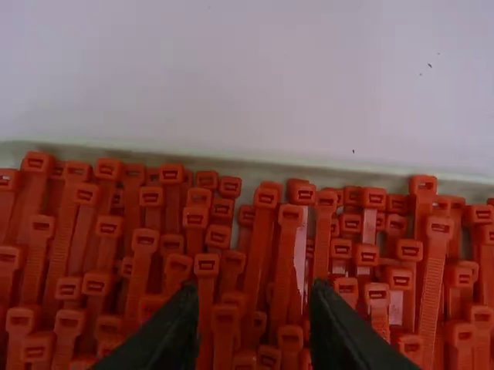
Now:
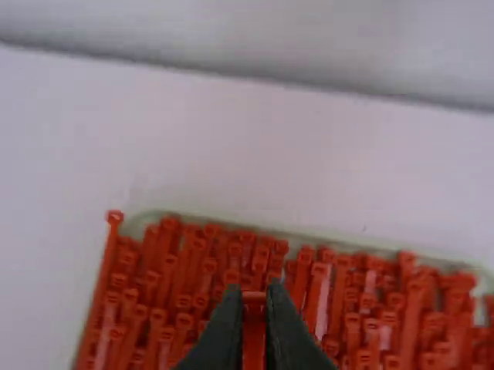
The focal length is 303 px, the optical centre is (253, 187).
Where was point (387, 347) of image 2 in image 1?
[399, 322]
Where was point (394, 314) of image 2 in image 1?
[409, 270]
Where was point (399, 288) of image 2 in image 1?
[413, 231]
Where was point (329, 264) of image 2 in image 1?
[305, 206]
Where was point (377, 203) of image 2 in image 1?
[369, 112]
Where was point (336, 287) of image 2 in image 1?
[319, 239]
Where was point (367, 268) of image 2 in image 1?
[364, 207]
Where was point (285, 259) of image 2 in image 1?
[236, 205]
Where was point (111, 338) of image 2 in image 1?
out of view
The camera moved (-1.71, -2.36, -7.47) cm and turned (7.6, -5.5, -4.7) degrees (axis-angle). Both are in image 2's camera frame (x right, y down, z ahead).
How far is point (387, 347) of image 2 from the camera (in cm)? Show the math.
Same point in image 1: (399, 322)
Lens distortion: small
Corrected for the turn = (399, 322) rotated by (-7.6, 5.5, 4.7) degrees = (435, 398)
Disparity in y = 398 - 347 = 51 px
Pixels from centre = 398 - 187 = 211 px
Depth = (focal length * move down - pixels from centre * move ahead) / disparity = (303 * (-2.36) - 211 * (-7.47)) / 51 = (-715.08 - (-1576.17)) / 51 = 861.09 / 51 = 16.9 cm
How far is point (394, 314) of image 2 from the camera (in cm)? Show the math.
Same point in image 1: (409, 270)
Lens distortion: small
Corrected for the turn = (409, 270) rotated by (-7.6, 5.5, 4.7) degrees = (447, 337)
Disparity in x = 447 - 394 = 53 px
Pixels from centre = 447 - 253 = 194 px
Depth = (focal length * move right - pixels from centre * move ahead) / disparity = (303 * (-1.71) - 194 * (-7.47)) / 53 = (-518.13 - (-1449.18)) / 53 = 931.05 / 53 = 17.6 cm
